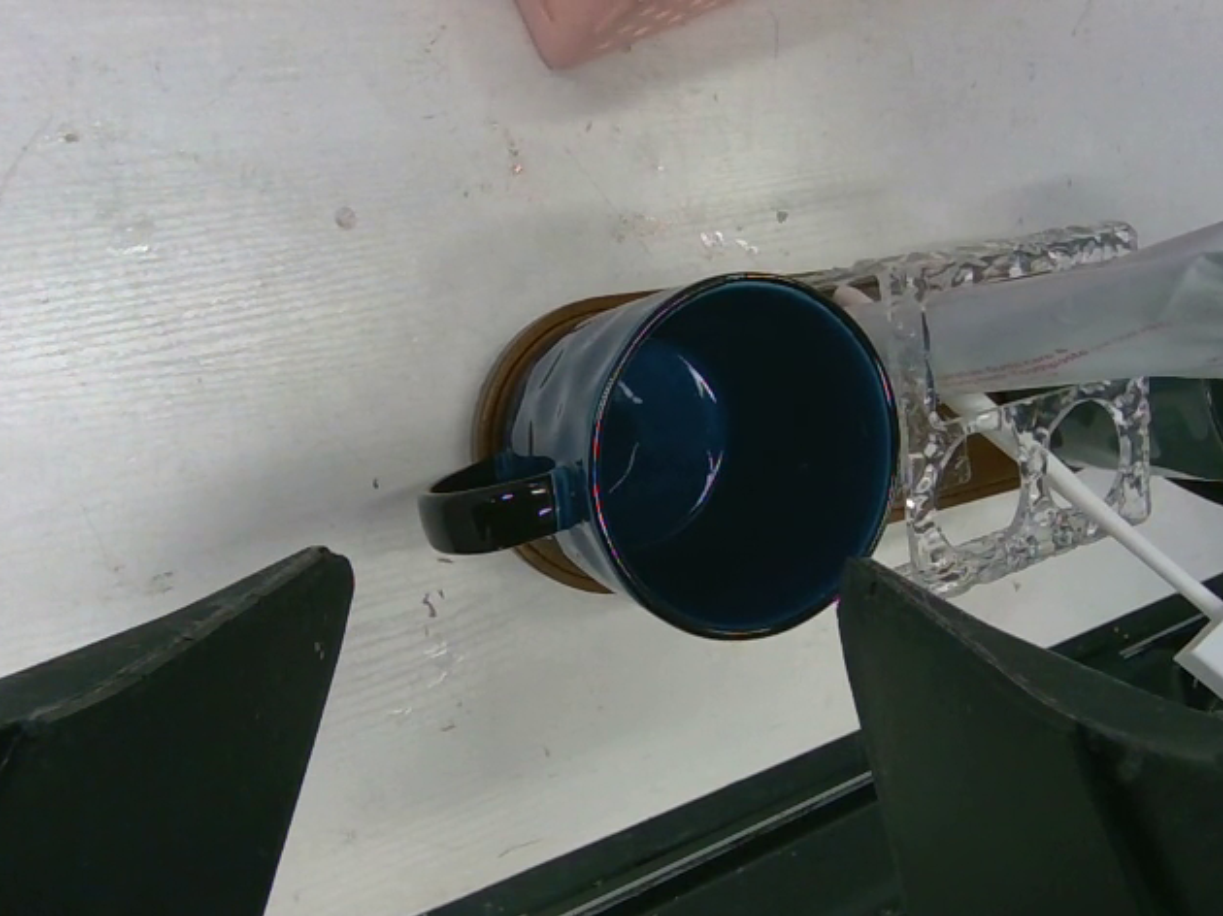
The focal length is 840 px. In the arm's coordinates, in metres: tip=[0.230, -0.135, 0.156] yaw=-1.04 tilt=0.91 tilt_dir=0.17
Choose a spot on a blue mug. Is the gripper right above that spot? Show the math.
Blue mug: pixel (694, 460)
Going straight down, the gripper lands at: (513, 540)
Error right in the picture: about 0.084 m
Error up in the picture: about 0.016 m
Picture right, in the arm's axes = (cos(yaw), sin(yaw)) = (cos(-1.04), sin(-1.04)) = (0.506, -0.862)
Picture up, in the arm's axes = (-sin(yaw), cos(yaw)) = (0.862, 0.506)
Move = error right * picture right + error up * picture up = 0.084 * (0.506, -0.862) + 0.016 * (0.862, 0.506) = (0.056, -0.064) m
Goal = tip + move = (0.230, -0.135) + (0.056, -0.064) = (0.286, -0.199) m
Length of the move = sqrt(0.056^2 + (-0.064)^2) = 0.085 m
Lined up (within 0.02 m)? 0.085 >= 0.02, so no
